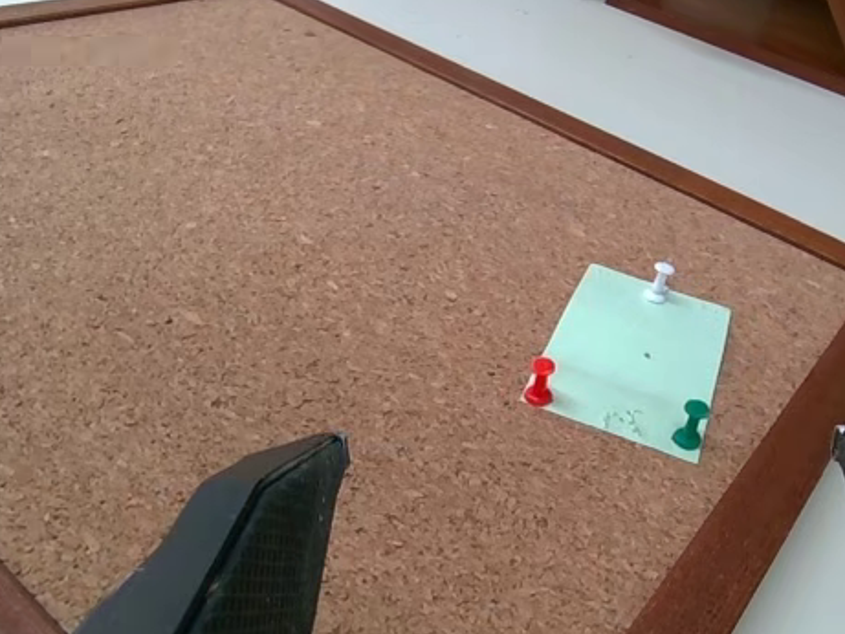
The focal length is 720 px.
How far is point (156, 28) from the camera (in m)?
0.335
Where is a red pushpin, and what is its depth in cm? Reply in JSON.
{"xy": [539, 396], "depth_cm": 19.6}
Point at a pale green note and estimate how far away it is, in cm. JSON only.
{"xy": [633, 356], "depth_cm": 21.5}
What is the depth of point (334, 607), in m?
0.144
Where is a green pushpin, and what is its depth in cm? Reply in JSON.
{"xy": [686, 438], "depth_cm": 19.2}
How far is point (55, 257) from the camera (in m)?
0.207
